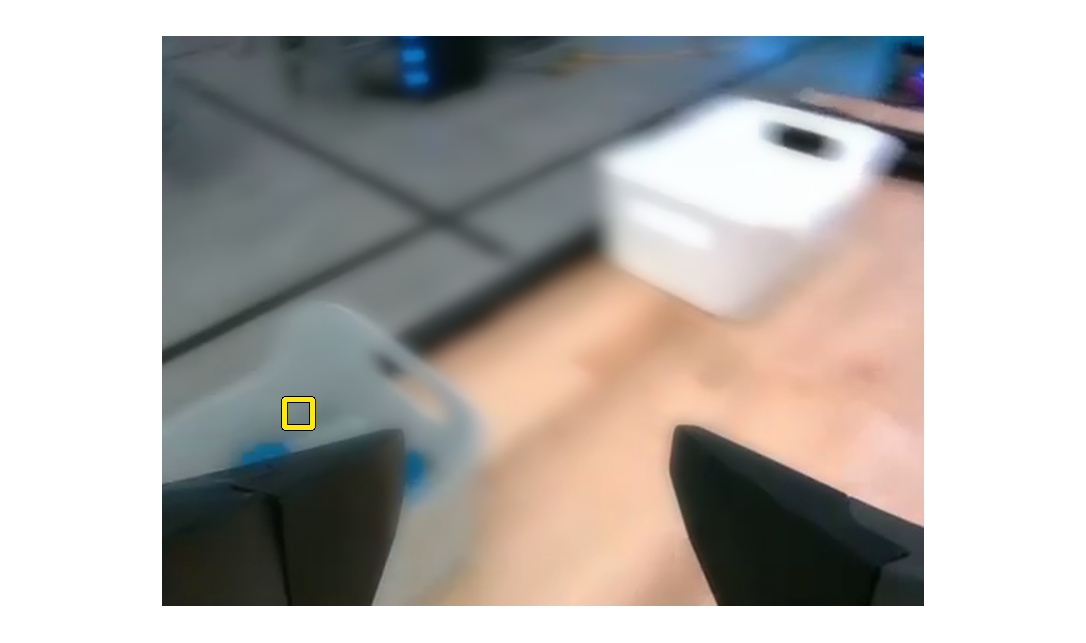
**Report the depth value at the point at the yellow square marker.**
32.0 centimeters

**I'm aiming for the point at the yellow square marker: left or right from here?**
left

